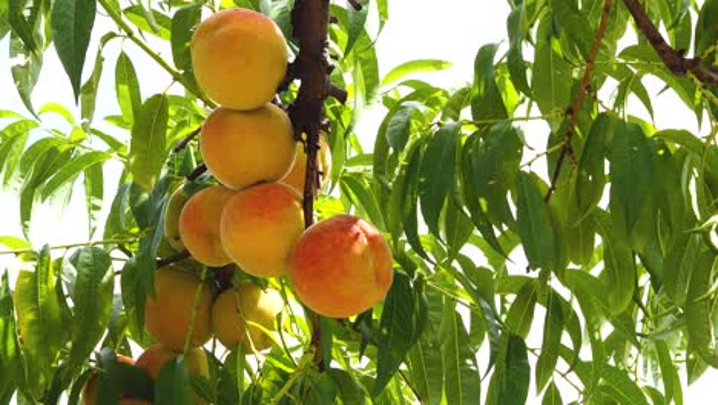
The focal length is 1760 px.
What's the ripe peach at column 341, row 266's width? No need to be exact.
7 centimeters.
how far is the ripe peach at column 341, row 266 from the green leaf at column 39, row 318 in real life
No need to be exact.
25 centimeters.
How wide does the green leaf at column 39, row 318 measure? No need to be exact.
3 centimeters.
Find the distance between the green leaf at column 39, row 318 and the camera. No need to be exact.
132 centimeters.
